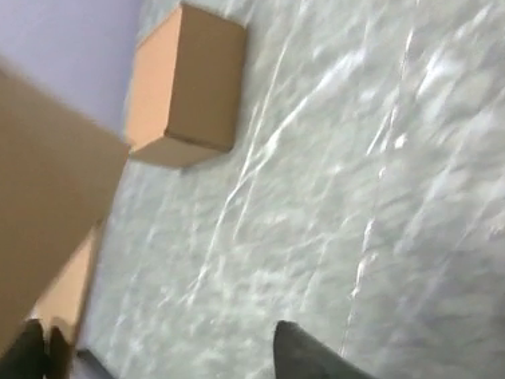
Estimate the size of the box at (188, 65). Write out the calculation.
True size ≈ 13.7 cm
Edges: (176, 167), (196, 7)
Apparent size = sqrt((196 - 176)^2 + (167 - 7)^2) = 161 px
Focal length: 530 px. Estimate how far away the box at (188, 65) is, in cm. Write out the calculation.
Depth = focal length * true size / apparent size = 530 * 13.7 / 161 = 45.1 cm
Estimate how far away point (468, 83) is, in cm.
24.5
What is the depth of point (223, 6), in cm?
49.2
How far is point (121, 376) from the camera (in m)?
0.61
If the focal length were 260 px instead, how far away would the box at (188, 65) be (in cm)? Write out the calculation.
Depth = focal length * true size / apparent size = 260 * 13.7 / 161 = 22.1 cm
